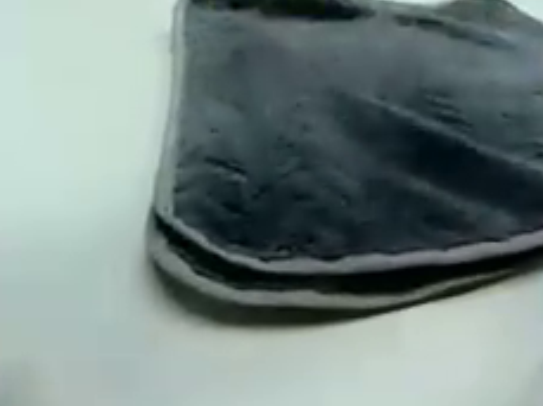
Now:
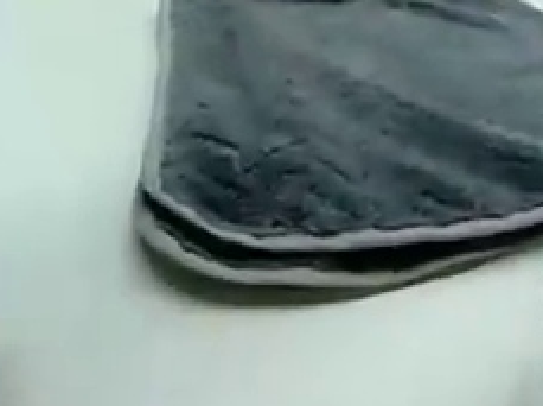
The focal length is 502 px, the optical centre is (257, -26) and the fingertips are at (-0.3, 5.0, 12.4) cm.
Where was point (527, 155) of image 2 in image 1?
[530, 178]
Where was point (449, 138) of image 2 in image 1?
[453, 161]
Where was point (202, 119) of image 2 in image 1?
[213, 144]
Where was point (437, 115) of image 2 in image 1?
[443, 137]
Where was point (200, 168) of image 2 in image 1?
[209, 193]
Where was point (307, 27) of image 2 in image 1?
[317, 46]
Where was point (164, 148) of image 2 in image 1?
[176, 172]
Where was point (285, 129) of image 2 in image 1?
[293, 153]
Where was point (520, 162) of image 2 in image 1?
[522, 185]
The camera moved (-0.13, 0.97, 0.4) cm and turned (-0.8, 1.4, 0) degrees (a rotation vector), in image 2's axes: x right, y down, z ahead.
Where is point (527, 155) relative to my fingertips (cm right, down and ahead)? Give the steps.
Match in image 1: (530, 178)
Lens distortion: too large to triangulate
Depth ≈ 19.1 cm
Right of the camera ≈ 12.1 cm
Down from the camera ≈ 8.1 cm
From the fingertips = (right, down, depth) − fingertips = (12.1, 8.1, 19.1) − (-0.3, 5.0, 12.4) = (12.4, 3.1, 6.7) cm
Between the fingers? no
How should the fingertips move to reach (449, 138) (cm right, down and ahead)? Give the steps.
Match in image 1: (453, 161)
Lens distortion: too large to triangulate
Depth ≈ 21.3 cm
Right of the camera ≈ 8.9 cm
Down from the camera ≈ 7.7 cm
From the fingertips = (right, down, depth) − fingertips = (8.9, 7.7, 21.3) − (-0.3, 5.0, 12.4) = (9.2, 2.7, 8.9) cm
Between the fingers? no
